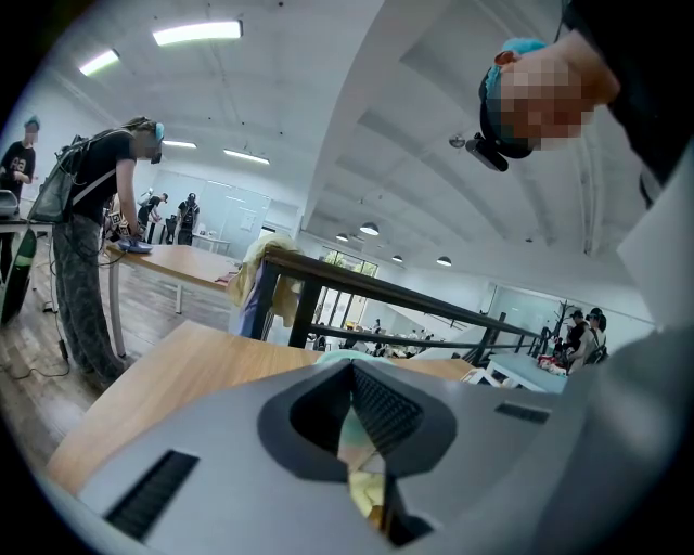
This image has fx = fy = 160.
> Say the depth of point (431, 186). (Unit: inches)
Roughly 136.8 inches.
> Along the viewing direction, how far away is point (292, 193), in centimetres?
Roughly 444.4 centimetres.
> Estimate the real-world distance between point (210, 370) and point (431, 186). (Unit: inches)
Roughly 184.3 inches.
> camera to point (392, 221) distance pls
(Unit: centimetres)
Roughly 572.5 centimetres.
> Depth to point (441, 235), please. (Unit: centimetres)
Roughly 546.4 centimetres.
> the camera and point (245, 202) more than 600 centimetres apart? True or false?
False.
